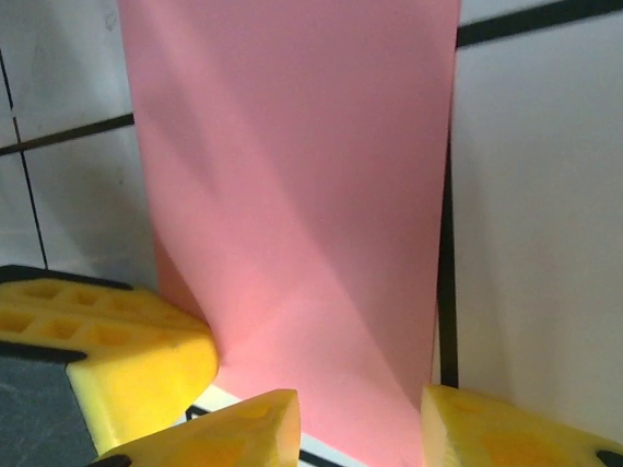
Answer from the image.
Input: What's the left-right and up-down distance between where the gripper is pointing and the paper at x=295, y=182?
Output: Translate 1.5 cm left and 4.1 cm up.
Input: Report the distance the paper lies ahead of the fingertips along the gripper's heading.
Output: The paper is 3.2 cm ahead.
